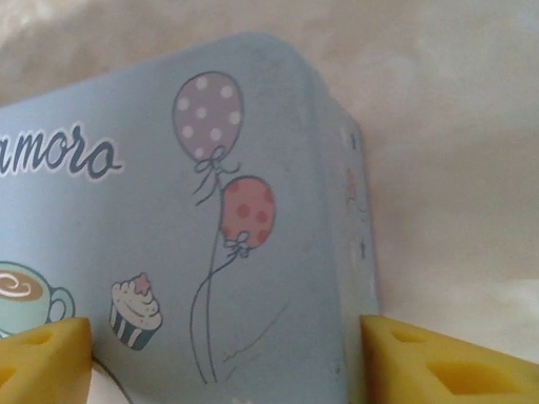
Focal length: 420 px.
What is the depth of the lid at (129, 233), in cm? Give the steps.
Physical size ~ 6.9 cm
Edge pixels: (129, 69), (129, 398)
Size in the image = 398 - 69 = 329 px
Distance = focal length * physical size / size in the image = 420 * 6.9 / 329 = 8.8 cm
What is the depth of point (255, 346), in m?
0.07
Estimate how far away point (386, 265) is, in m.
0.13
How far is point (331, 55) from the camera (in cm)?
14.2
